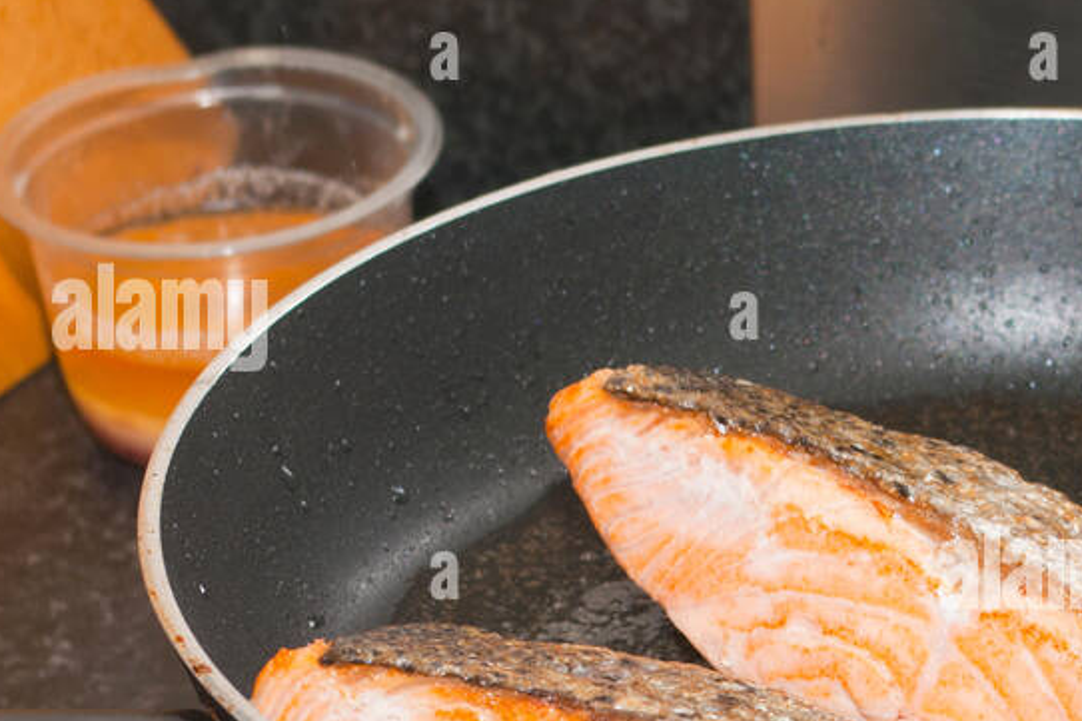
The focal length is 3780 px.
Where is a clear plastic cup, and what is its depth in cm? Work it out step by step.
Pixel: (196, 210)
Edge pixels: (44, 304), (404, 80)
Size in the image = sqrt((404 - 44)**2 + (304 - 80)**2) = 424 px
Actual size ~ 8.7 cm
Distance from the camera = focal length * actual size / size in the image = 3780 * 8.7 / 424 = 77.6 cm
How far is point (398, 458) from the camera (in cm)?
66.7
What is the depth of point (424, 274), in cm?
67.1
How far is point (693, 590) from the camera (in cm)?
64.0
